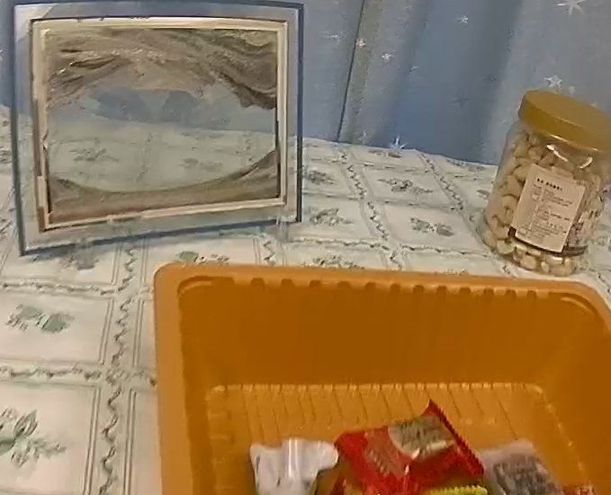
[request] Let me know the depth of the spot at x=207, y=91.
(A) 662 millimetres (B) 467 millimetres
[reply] B
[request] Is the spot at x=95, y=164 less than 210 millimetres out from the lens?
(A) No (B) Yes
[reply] A
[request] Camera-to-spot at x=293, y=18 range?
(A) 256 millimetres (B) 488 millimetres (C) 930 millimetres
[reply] B
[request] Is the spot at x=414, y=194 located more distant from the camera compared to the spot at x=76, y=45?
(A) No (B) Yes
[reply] B
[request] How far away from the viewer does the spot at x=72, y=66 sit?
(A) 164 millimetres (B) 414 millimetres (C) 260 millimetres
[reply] B
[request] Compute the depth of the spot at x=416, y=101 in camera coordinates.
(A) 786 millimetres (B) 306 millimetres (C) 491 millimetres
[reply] A
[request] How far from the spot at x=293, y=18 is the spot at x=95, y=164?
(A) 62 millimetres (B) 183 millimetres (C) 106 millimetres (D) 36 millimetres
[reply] B
